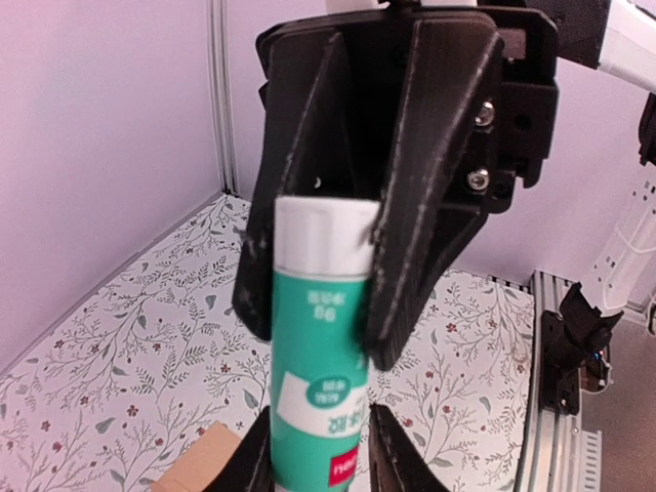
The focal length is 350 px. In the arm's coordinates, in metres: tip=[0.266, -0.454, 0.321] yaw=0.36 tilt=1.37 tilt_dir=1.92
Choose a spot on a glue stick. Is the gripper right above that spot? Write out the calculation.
Glue stick: pixel (322, 245)
Going straight down, the gripper lands at: (326, 418)
Error right in the image ~ -0.005 m
Error up in the image ~ 0.001 m
Image right, in the arm's axes = (cos(yaw), sin(yaw)) = (cos(0.36), sin(0.36)) = (0.936, 0.352)
Image up, in the arm's axes = (-sin(yaw), cos(yaw)) = (-0.352, 0.936)
Move = error right * image right + error up * image up = -0.005 * (0.936, 0.352) + 0.001 * (-0.352, 0.936) = (-0.005, -0.001) m
Target = tip + move = (0.266, -0.454) + (-0.005, -0.001) = (0.261, -0.455) m
Distance to move = sqrt((-0.005)**2 + (-0.001)**2) = 0.005 m
Lined up (within 0.02 m)? 0.005 < 0.02, so yes
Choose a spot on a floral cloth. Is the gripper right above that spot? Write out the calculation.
Floral cloth: pixel (154, 361)
Going straight down, the gripper lands at: (326, 418)
Error right in the image ~ -0.224 m
Error up in the image ~ 0.202 m
Image right, in the arm's axes = (cos(yaw), sin(yaw)) = (cos(0.36), sin(0.36)) = (0.936, 0.352)
Image up, in the arm's axes = (-sin(yaw), cos(yaw)) = (-0.352, 0.936)
Move = error right * image right + error up * image up = -0.224 * (0.936, 0.352) + 0.202 * (-0.352, 0.936) = (-0.281, 0.110) m
Target = tip + move = (0.266, -0.454) + (-0.281, 0.110) = (-0.015, -0.344) m
Distance to move = sqrt((-0.281)**2 + 0.110**2) = 0.302 m
Lined up (within 0.02 m)? 0.302 >= 0.02, so no
